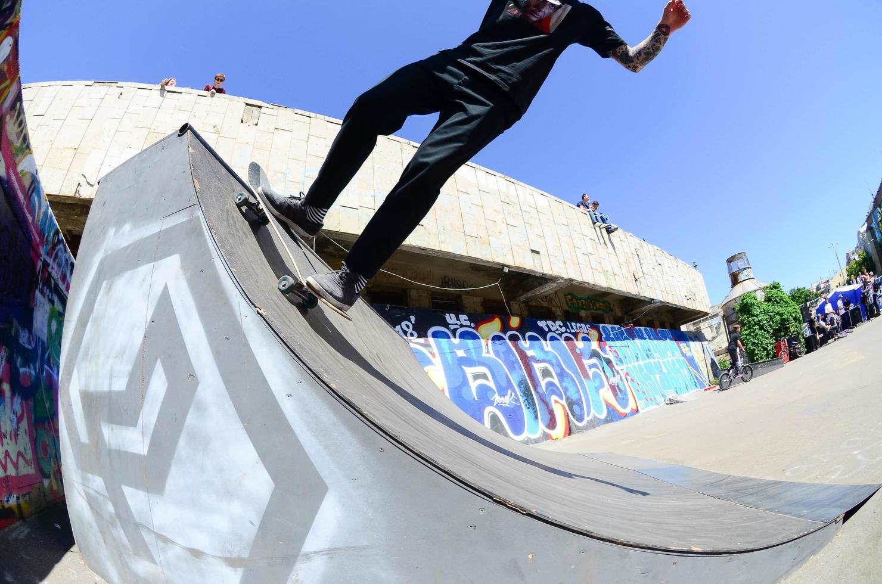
The bigger of the two, the skateboard or the black sneaker seen at (290, 213), is the skateboard.
From where the picture was taken, the black sneaker seen at (290, 213) is about 217 cm away.
In reality, the black pant seen at (431, 160) is 45 cm wide.
The black pant seen at (431, 160) appears at a camera distance of 173 cm.
The skateboard sits 194 cm from the camera.
